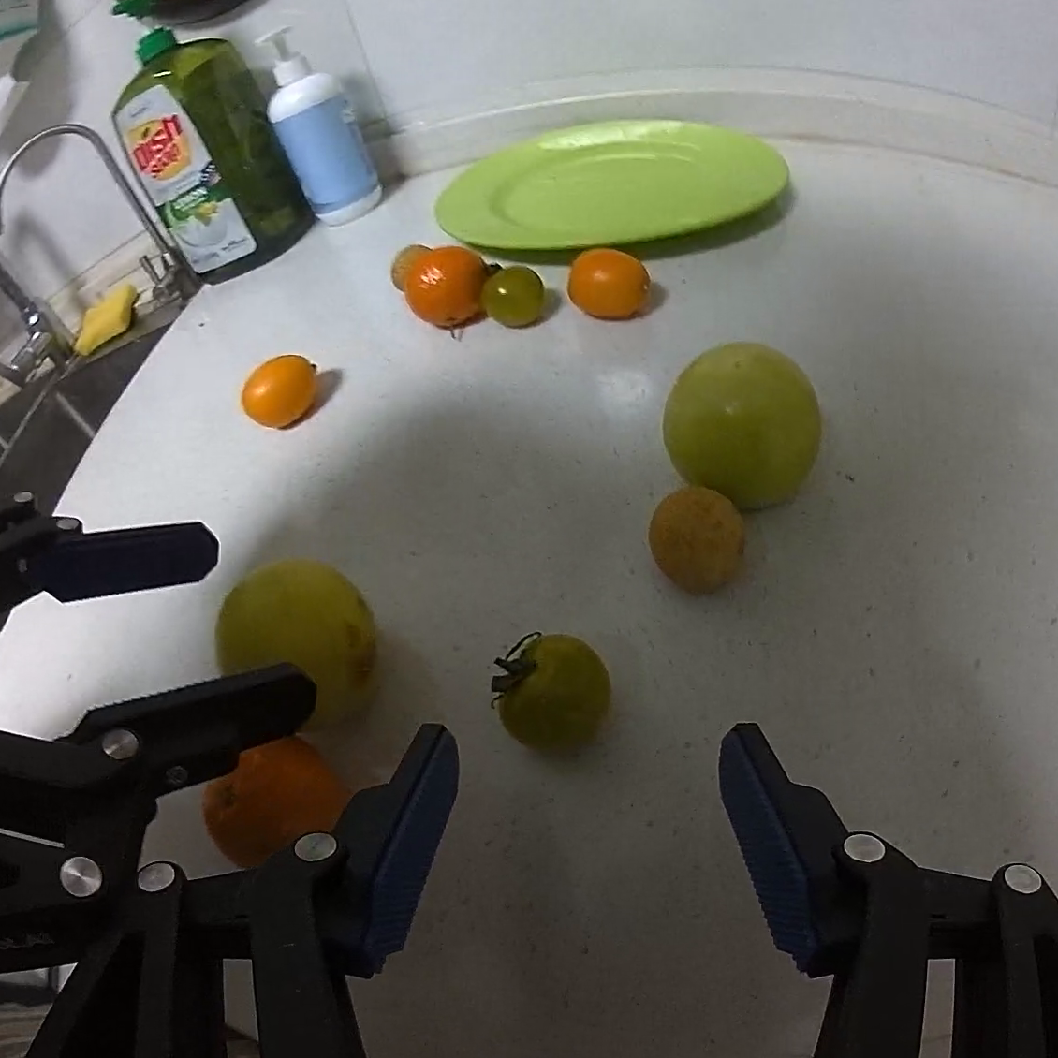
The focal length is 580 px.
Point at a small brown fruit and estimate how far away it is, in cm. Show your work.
Location: (696, 537)
Edges: (660, 501), (735, 577)
Size in pixels = √((735 − 660)² + (577 − 501)²) = 107 px
Actual size ≈ 3.0 cm
Depth = focal length × actual size / size in pixels = 580 × 3.0 / 107 = 16.3 cm
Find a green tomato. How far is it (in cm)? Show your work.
Location: (555, 704)
Edges: (492, 689), (611, 697)
Size in pixels = √((611 − 492)² + (697 − 689)²) = 119 px
Actual size ≈ 2.9 cm
Depth = focal length × actual size / size in pixels = 580 × 2.9 / 119 = 14.1 cm
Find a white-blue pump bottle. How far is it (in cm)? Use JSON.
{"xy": [321, 138], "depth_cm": 30.4}
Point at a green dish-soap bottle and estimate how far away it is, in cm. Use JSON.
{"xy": [212, 156], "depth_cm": 27.5}
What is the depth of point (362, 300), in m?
0.295
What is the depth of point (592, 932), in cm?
12.8
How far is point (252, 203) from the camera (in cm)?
32.7
